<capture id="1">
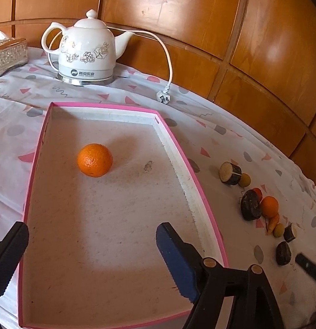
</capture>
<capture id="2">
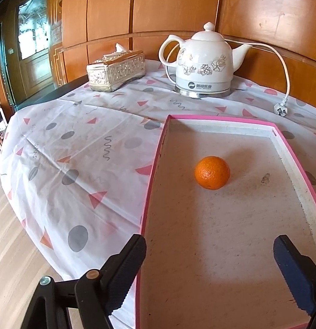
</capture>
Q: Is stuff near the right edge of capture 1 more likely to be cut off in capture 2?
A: yes
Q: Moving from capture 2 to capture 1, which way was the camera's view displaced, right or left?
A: right
